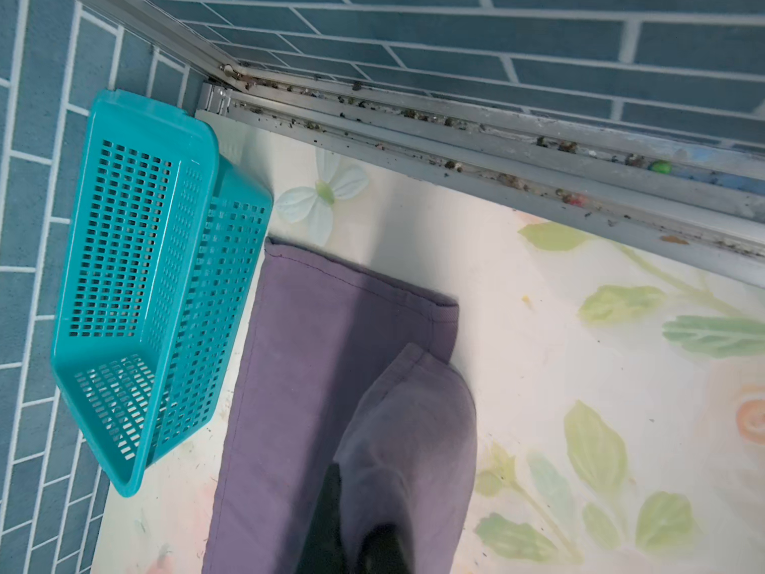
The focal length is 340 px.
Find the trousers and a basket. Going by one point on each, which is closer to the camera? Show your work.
Trousers: pixel (325, 346), depth: about 34.0 cm
Basket: pixel (148, 283), depth: about 50.6 cm
Depths: 34.0 < 50.6
Answer: trousers
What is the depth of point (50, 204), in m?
0.40
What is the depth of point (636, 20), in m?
0.15
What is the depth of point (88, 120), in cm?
39.0
